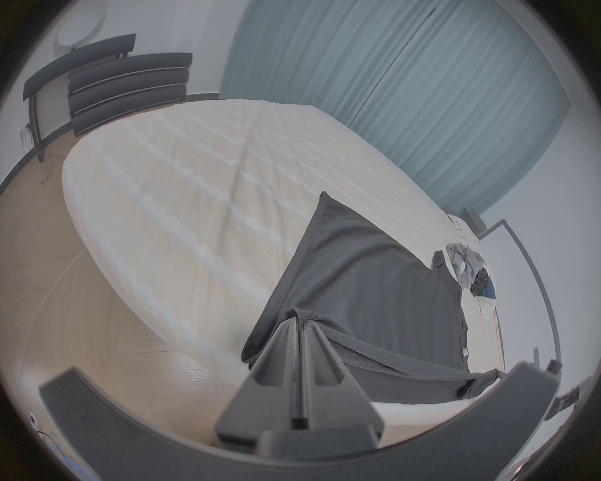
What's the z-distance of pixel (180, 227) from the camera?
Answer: 6.5 in
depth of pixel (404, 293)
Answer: 10.8 in
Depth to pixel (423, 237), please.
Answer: 19.4 in
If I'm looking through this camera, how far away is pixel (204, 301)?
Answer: 5.6 in
